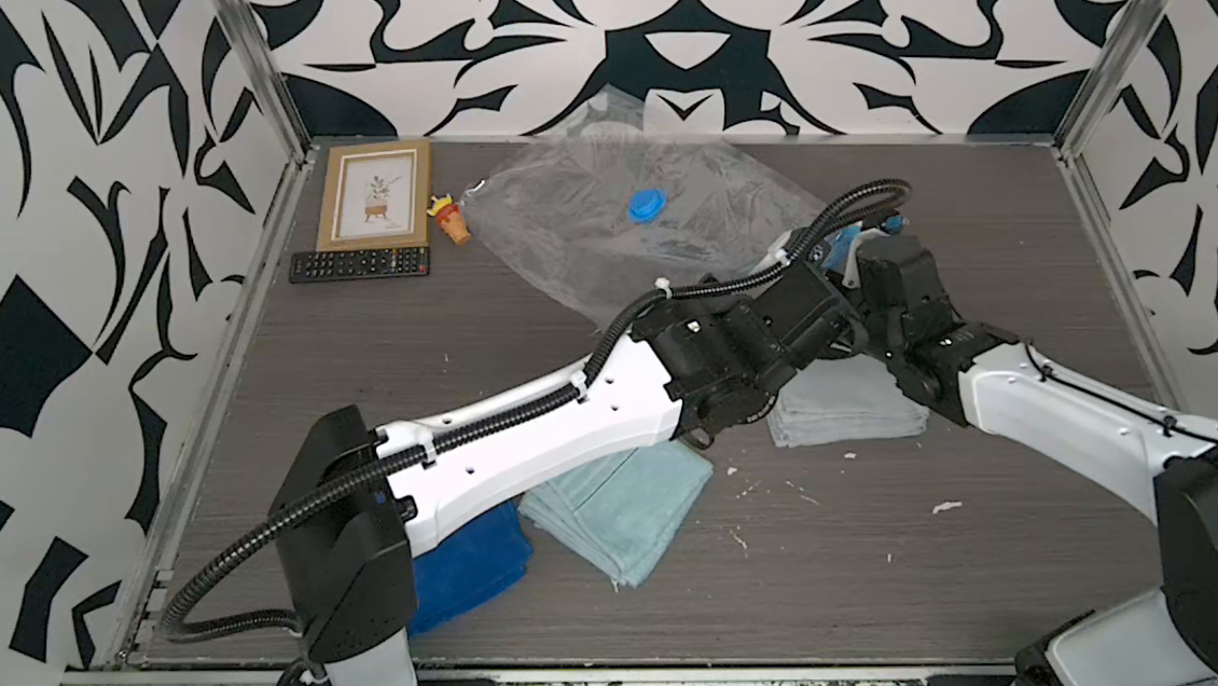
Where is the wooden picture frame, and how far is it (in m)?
(376, 194), 1.145 m
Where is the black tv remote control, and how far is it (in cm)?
(303, 266), 105.1 cm
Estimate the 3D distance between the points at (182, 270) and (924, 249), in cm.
85.6
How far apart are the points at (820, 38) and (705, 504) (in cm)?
64.4
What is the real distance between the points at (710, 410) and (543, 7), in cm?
72.2
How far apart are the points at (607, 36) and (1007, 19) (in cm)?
54.4
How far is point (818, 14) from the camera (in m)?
1.108
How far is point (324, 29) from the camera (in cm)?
112.0
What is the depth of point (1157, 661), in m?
0.549
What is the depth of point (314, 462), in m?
0.457
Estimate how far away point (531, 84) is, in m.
1.189
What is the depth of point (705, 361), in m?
0.529
